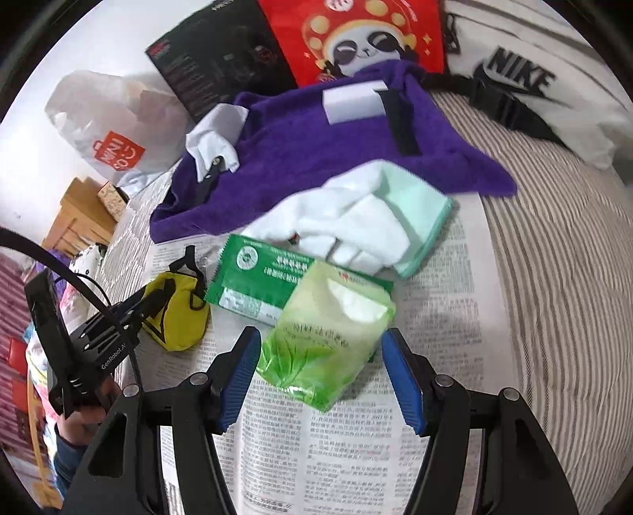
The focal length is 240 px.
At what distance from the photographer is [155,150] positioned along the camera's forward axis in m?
0.336

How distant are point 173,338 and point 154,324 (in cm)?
4.6

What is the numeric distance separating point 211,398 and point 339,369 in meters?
0.073

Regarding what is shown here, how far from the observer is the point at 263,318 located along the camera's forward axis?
0.519 feet

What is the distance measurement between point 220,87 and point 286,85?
114 millimetres

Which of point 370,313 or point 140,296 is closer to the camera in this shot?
point 370,313

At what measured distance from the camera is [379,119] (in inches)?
9.43

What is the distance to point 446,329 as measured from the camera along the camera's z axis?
0.137 m

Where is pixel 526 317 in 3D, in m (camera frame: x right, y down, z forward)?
(0.141, 0.033, 0.120)

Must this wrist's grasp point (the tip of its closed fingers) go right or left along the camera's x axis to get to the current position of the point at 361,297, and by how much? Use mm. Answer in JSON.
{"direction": "right", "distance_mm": 20}

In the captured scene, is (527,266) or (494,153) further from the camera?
(494,153)

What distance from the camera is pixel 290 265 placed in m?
0.163

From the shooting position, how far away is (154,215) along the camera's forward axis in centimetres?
24.4

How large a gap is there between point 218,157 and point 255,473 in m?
0.346

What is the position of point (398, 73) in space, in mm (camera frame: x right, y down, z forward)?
(98, -247, 224)

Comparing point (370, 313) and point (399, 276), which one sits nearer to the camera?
point (370, 313)

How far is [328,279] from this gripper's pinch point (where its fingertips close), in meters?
0.031

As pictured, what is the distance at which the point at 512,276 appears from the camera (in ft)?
0.440

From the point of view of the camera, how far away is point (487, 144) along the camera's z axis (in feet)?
0.623

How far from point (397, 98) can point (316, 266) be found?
0.222 metres

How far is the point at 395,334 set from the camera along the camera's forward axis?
10.4 centimetres

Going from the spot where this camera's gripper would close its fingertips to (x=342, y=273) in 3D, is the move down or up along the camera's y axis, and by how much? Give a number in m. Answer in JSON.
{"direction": "up", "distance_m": 0.034}

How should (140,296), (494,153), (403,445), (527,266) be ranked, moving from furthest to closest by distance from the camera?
(140,296), (494,153), (527,266), (403,445)

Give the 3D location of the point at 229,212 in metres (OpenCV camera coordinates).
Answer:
(-0.085, -0.052, 0.210)

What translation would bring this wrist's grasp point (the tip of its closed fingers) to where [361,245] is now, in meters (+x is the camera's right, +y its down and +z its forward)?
(0.024, -0.051, 0.020)

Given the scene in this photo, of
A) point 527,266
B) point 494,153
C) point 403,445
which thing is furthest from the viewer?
point 494,153

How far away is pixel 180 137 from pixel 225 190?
0.243m
